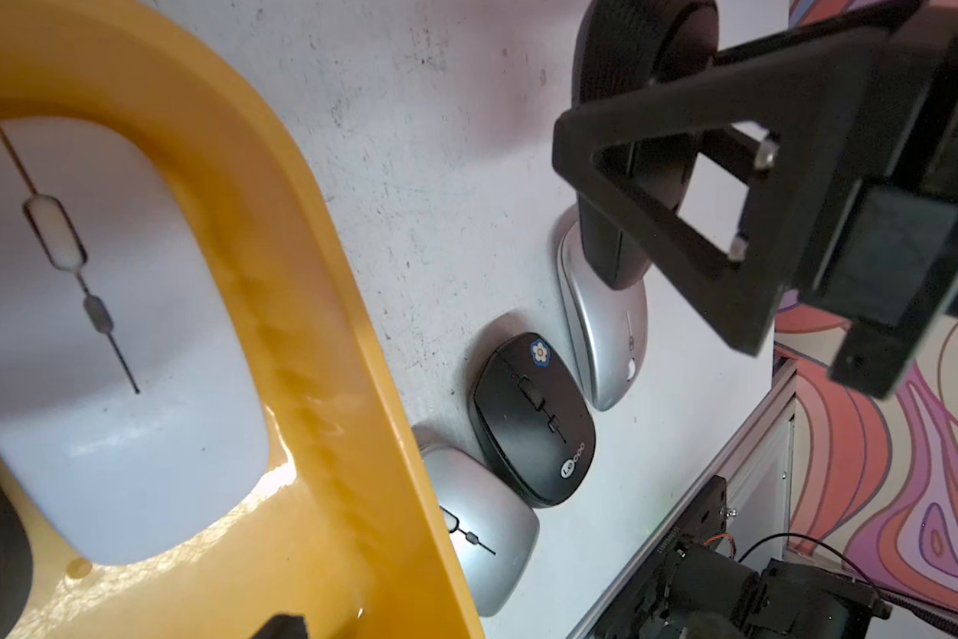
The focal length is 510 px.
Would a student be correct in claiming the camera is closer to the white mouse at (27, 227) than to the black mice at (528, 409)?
yes
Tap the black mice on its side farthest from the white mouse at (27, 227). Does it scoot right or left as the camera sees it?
left
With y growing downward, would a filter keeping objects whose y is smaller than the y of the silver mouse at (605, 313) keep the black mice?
no
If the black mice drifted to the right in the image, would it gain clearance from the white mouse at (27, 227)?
yes
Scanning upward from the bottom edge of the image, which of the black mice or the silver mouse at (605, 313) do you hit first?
the black mice
